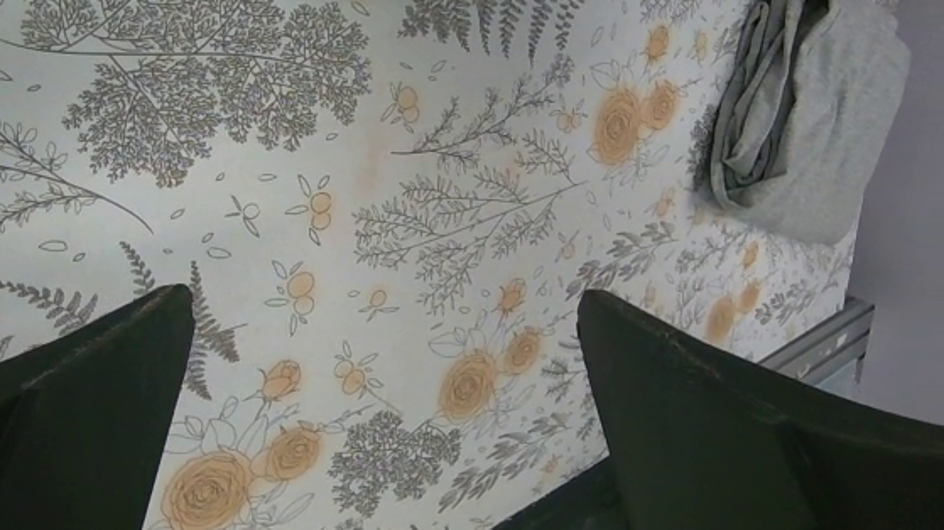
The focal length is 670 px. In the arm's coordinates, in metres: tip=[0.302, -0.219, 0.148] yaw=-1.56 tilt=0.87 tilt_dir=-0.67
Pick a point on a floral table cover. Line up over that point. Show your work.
Floral table cover: at (387, 115)
Going straight down, the gripper lands at: (184, 204)
Error right in the picture ≈ 0.092 m
Error up in the picture ≈ 0.029 m
Picture right, in the arm's axes = (cos(yaw), sin(yaw)) = (cos(-1.56), sin(-1.56)) = (0.011, -1.000)
Picture up, in the arm's axes = (-sin(yaw), cos(yaw)) = (1.000, 0.011)
Move = error right × picture right + error up × picture up = 0.092 × (0.011, -1.000) + 0.029 × (1.000, 0.011) = (0.030, -0.092) m
Target = tip + move = (0.302, -0.219) + (0.030, -0.092) = (0.332, -0.311) m
Distance to move = √(0.030² + (-0.092)²) = 0.097 m
Lined up to begin with (within 0.02 m)? 0.097 ≥ 0.02, so no
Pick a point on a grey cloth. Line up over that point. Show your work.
Grey cloth: at (821, 64)
Going straight down, the gripper lands at: (184, 204)
Error right in the picture ≈ 0.415 m
Error up in the picture ≈ 0.053 m
Picture right, in the arm's axes = (cos(yaw), sin(yaw)) = (cos(-1.56), sin(-1.56)) = (0.011, -1.000)
Picture up, in the arm's axes = (-sin(yaw), cos(yaw)) = (1.000, 0.011)
Move = error right × picture right + error up × picture up = 0.415 × (0.011, -1.000) + 0.053 × (1.000, 0.011) = (0.058, -0.414) m
Target = tip + move = (0.302, -0.219) + (0.058, -0.414) = (0.360, -0.633) m
Distance to move = √(0.058² + (-0.414)²) = 0.418 m
Lined up to begin with (within 0.02 m)? 0.418 ≥ 0.02, so no
